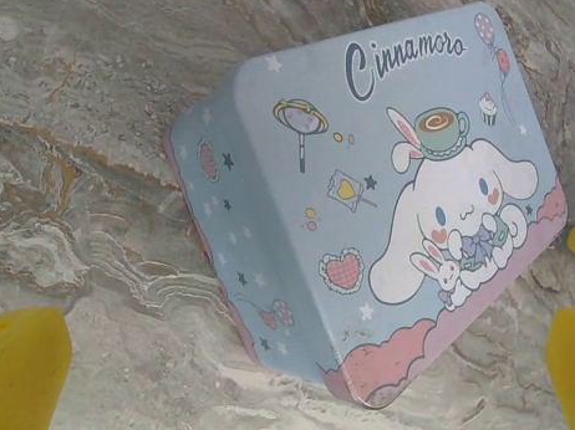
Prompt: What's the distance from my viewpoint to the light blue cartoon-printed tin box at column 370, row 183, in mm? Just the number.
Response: 183

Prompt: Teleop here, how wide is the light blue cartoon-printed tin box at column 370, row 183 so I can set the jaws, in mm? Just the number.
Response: 127

